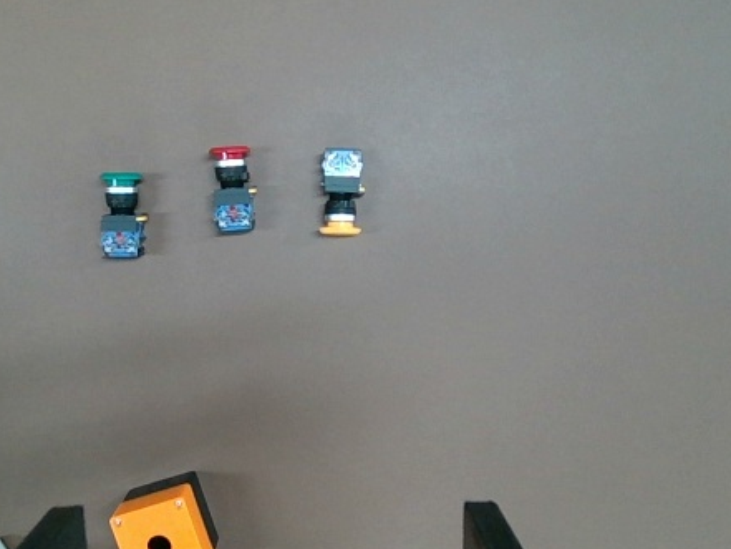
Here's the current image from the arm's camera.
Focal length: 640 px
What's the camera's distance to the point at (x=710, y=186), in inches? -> Depth: 25.0 in.
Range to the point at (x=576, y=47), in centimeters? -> Looks like 61.2 cm.
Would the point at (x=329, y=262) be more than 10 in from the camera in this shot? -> Yes
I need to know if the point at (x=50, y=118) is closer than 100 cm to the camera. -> Yes
